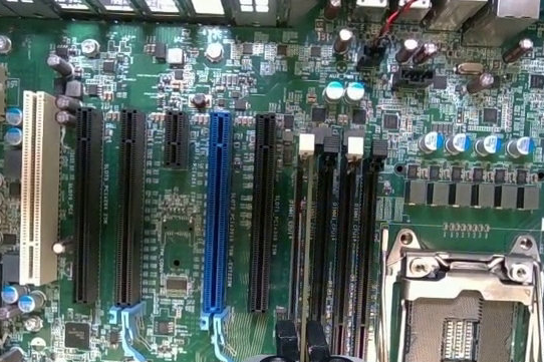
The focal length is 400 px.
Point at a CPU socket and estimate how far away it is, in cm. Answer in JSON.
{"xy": [459, 326], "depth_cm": 18.3}
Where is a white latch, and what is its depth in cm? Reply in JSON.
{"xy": [306, 144], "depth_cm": 16.6}
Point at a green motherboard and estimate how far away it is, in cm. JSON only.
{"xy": [179, 307], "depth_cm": 18.8}
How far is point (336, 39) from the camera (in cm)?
17.5
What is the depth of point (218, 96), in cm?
18.4
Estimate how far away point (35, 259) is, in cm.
17.3
